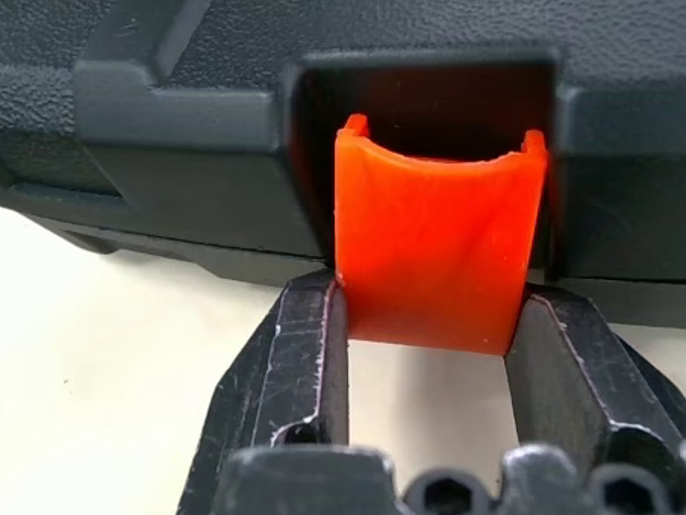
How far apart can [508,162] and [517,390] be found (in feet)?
0.115

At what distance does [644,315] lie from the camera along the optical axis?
0.100 metres

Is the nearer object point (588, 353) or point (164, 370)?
point (588, 353)

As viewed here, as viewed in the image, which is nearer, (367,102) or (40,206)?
(367,102)

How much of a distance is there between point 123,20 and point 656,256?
0.089m

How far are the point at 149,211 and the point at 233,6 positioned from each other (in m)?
0.038

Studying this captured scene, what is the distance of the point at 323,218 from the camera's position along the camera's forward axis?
9.3 centimetres

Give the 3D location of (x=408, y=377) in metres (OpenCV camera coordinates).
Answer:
(0.013, 0.023, 0.116)

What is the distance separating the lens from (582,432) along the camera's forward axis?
0.065m

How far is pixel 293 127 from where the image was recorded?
0.081 metres

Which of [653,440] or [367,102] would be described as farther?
[367,102]

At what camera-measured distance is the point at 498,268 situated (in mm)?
83

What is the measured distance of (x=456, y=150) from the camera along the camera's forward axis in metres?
0.084

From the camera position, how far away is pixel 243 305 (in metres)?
0.142

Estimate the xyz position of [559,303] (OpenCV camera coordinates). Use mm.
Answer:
(31, 7, 84)

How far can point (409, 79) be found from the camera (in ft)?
0.254

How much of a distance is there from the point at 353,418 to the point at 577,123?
0.071 meters

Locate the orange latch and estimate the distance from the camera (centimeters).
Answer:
(433,241), 8.3 centimeters
